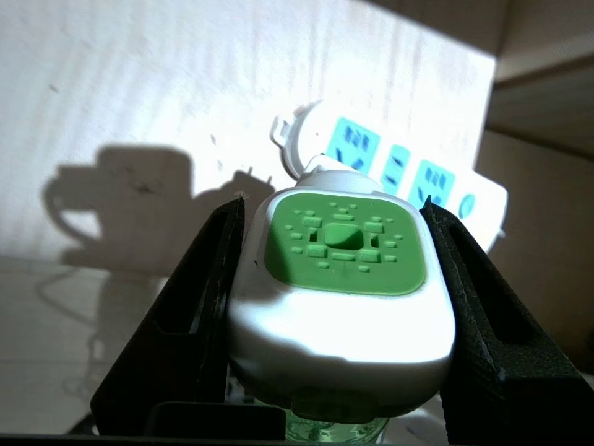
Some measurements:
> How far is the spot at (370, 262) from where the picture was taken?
The depth is 8.4 centimetres.
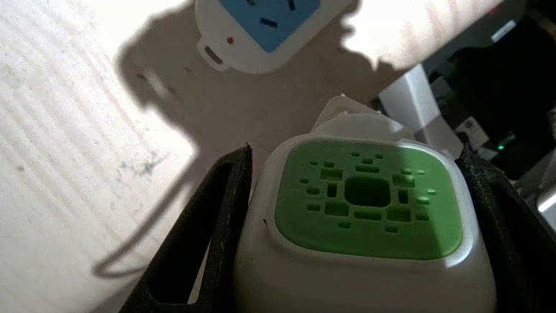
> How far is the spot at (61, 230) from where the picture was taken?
The depth is 29.3 centimetres.
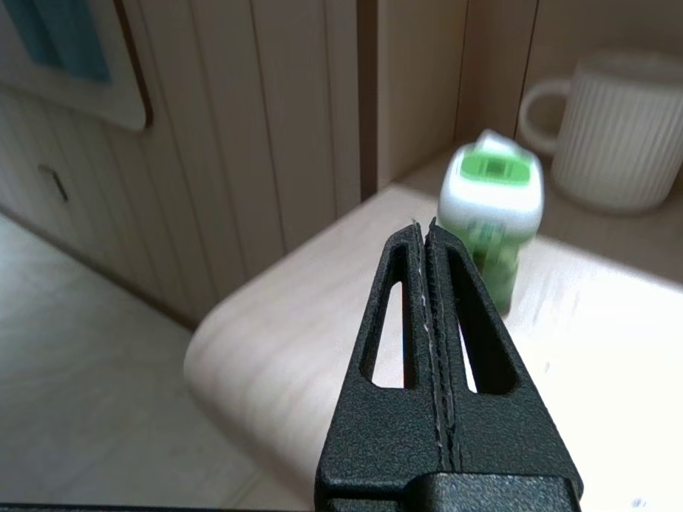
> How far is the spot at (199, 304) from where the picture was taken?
The depth is 120.9 centimetres.
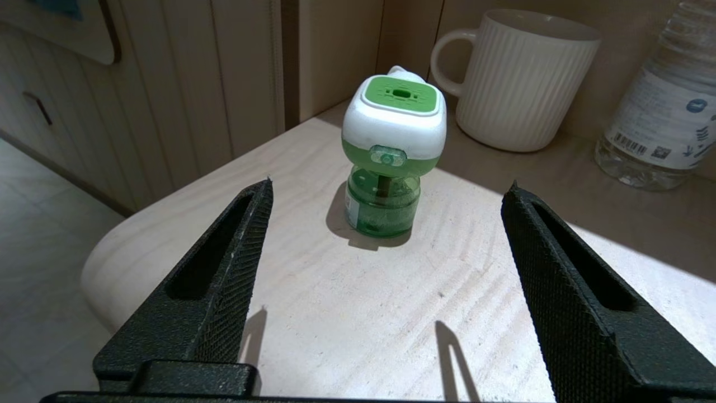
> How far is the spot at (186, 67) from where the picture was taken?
The depth is 66.6 centimetres.
